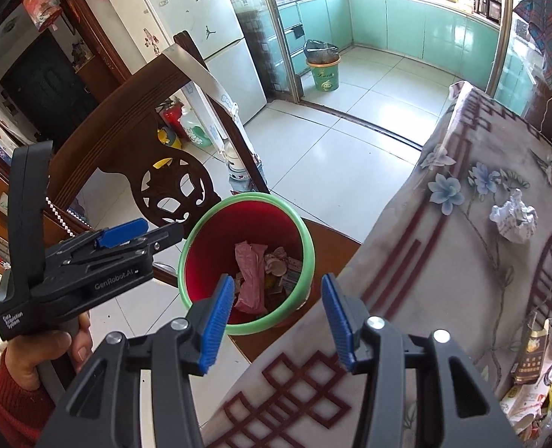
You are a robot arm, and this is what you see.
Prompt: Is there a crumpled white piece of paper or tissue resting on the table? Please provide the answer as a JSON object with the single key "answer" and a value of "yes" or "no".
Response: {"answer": "yes"}

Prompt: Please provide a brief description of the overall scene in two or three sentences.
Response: The photograph shows an indoor room with a pale tiled floor, where a table covered with a flower-patterned cloth stands beside a dark wooden chair. A round container with a green rim and a red interior rests on the chair's seat and holds discarded items, while a crumpled white piece and some wrappers lie on the table. A gripper with blue fingers is in the foreground, and a white appliance and a bucket are visible in the background.

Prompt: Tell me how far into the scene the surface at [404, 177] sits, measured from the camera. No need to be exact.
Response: 1097 millimeters.

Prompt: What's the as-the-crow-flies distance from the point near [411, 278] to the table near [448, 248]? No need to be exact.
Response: 66 millimeters.

